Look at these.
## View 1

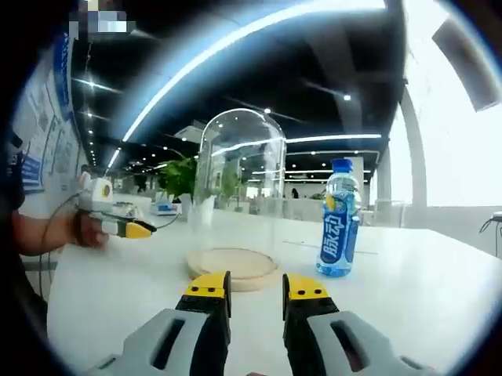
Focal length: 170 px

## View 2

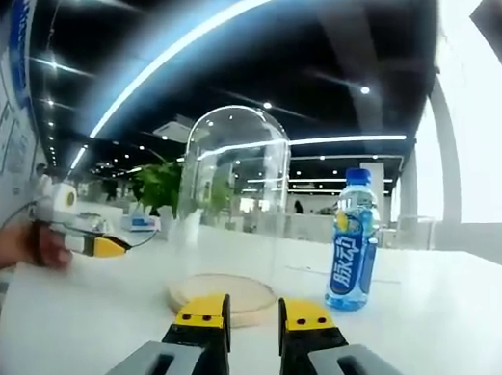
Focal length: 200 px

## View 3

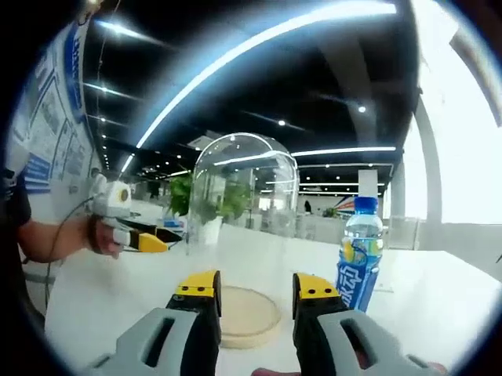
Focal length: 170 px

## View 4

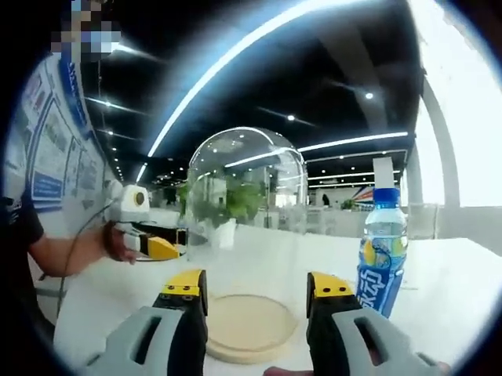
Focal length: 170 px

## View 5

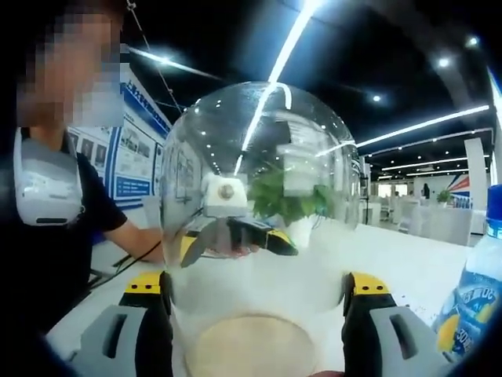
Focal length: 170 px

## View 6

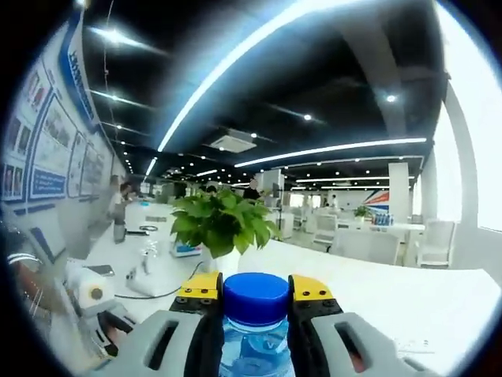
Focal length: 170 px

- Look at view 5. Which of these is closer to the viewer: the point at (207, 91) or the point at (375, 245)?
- the point at (375, 245)
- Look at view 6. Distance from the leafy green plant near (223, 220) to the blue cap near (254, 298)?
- ~43cm
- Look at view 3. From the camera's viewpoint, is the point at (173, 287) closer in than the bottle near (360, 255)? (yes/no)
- no
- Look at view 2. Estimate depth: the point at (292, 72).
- ~258cm
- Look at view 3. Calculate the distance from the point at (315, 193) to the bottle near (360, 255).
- ~508cm
